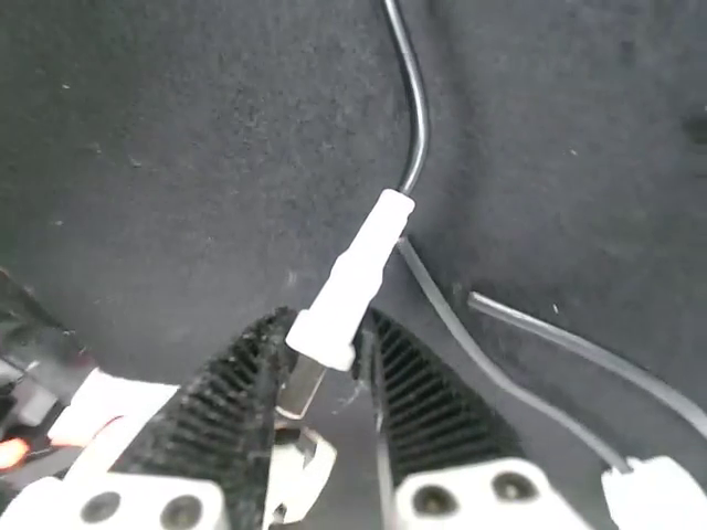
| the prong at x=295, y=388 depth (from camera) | 5 in. |
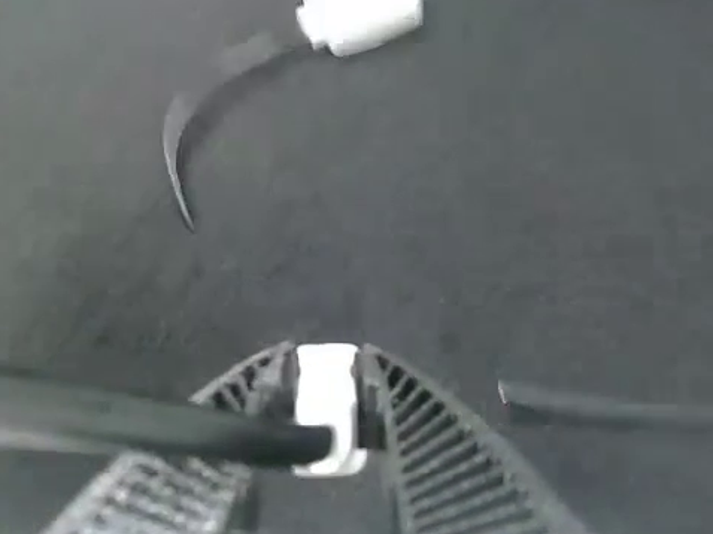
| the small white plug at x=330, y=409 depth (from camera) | 4 in. |
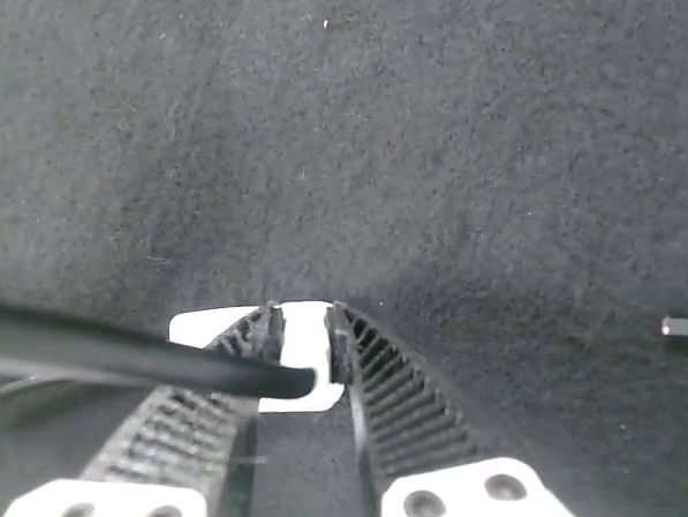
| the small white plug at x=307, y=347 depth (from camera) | 5 in. |
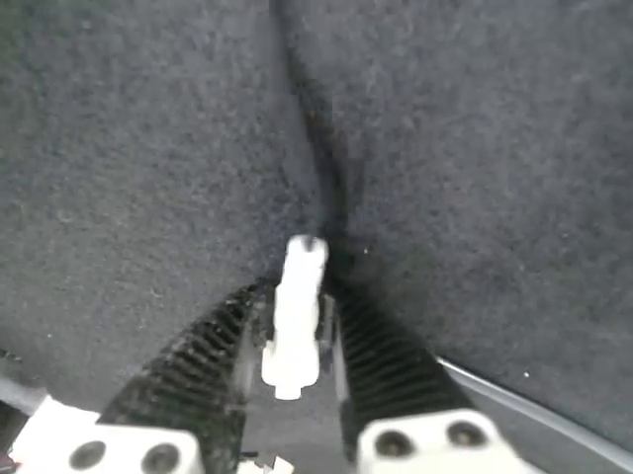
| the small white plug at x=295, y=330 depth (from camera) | 4 in. |
